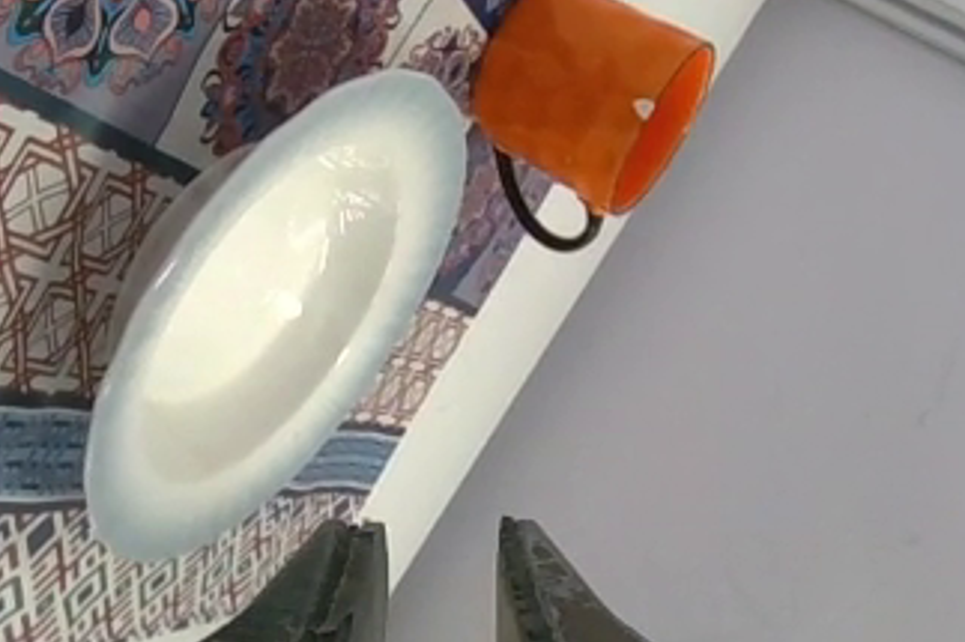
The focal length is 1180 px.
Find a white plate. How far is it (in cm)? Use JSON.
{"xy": [285, 273], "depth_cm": 47.5}
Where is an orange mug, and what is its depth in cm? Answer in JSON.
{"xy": [590, 88], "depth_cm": 51.9}
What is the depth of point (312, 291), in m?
0.500
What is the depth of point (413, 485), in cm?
86.5
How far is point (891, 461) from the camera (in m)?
0.959
